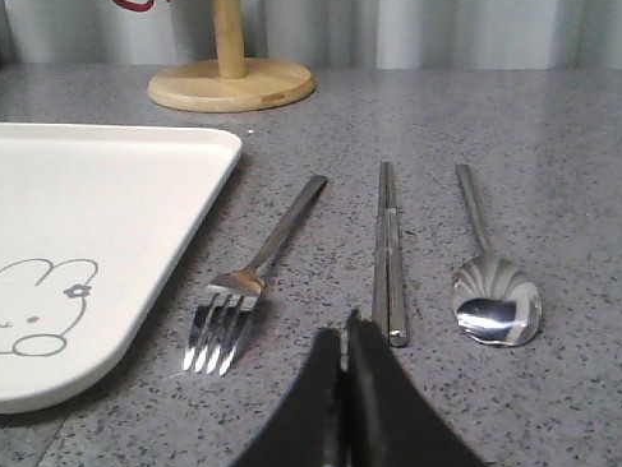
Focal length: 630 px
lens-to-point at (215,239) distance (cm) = 33.3
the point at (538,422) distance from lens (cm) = 21.5
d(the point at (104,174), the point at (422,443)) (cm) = 36.7
